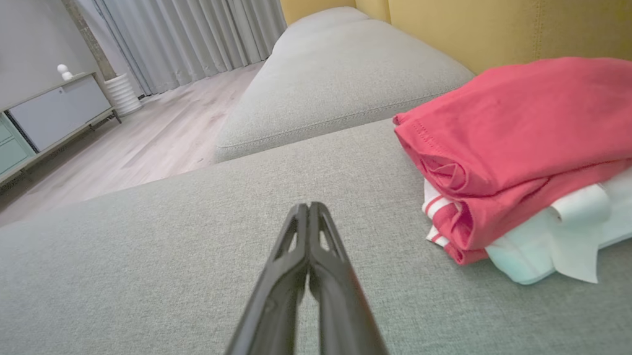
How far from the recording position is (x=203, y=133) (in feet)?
5.997

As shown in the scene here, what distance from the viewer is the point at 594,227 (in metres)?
0.163

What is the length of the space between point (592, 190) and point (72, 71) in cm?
368.1

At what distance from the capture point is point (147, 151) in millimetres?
1824

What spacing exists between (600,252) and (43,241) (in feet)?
1.772

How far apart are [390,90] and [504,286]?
459mm

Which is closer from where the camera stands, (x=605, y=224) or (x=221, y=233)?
(x=605, y=224)

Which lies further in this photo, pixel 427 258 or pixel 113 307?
pixel 113 307

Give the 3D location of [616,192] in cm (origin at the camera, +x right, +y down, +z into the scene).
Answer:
(16.3, 0.8, 16.4)

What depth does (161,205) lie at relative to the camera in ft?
1.144

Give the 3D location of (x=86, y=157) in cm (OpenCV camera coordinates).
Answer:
(-166.3, -14.8, 212.9)

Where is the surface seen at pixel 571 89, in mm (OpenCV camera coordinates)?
(162, -55, 195)

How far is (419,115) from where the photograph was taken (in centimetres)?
23.7

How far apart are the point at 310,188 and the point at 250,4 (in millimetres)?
3579

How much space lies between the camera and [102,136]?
255.1 centimetres

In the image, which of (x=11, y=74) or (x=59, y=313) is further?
(x=11, y=74)

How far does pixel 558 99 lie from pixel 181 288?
0.287 m

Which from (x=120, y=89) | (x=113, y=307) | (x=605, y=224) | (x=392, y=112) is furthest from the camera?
(x=120, y=89)

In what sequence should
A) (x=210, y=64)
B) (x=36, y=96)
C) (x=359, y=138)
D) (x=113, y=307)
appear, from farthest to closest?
(x=210, y=64) > (x=36, y=96) > (x=359, y=138) > (x=113, y=307)

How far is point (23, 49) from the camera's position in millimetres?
2313

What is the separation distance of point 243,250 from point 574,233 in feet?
0.696

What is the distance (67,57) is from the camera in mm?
2725

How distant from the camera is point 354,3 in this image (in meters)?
2.444
